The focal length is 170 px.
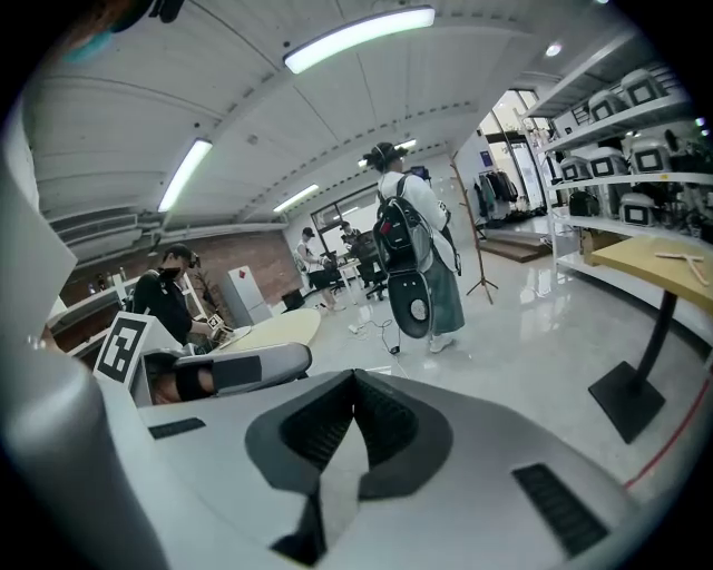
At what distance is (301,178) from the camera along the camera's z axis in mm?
2913

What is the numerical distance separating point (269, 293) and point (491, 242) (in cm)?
561.2

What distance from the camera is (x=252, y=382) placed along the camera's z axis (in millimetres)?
95

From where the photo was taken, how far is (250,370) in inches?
3.82

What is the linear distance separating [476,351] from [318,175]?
396.9 centimetres

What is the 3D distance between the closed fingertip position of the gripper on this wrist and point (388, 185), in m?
1.123

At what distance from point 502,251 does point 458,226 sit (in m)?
1.699

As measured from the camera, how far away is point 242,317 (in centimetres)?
299.3

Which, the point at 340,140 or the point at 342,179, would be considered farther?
the point at 342,179

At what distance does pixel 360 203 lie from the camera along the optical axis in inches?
171.90

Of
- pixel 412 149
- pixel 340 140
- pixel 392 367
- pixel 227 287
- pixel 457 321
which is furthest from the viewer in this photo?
pixel 412 149

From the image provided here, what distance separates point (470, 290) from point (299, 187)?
385.9cm

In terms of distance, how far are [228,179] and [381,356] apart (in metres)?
3.392

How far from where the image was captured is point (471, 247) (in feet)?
12.065

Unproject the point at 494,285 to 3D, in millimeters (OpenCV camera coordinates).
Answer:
(1652, -39, 1686)

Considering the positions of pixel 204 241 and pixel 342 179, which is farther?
pixel 342 179

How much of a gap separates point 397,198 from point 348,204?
158.40 inches

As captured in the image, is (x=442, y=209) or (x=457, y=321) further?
(x=457, y=321)

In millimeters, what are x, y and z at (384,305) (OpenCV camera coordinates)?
(448, 259, 2556)

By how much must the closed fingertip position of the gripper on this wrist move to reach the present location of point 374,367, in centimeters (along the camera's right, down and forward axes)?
(17.5, 64.5, 129.4)

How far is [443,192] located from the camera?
12.138 feet

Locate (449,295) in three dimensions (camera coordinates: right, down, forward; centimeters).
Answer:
(64.0, 4.6, 106.4)

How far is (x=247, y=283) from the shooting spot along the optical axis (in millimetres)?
3070

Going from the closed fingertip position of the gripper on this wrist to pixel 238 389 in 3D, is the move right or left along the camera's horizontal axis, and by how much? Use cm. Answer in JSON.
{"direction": "left", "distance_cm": 7.2}

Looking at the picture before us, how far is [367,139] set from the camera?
243.4 centimetres

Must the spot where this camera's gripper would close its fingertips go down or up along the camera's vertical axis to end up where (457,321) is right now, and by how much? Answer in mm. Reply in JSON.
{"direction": "down", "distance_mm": 184}

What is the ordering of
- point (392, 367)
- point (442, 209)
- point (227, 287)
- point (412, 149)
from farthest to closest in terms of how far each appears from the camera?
point (412, 149) > point (227, 287) > point (392, 367) > point (442, 209)
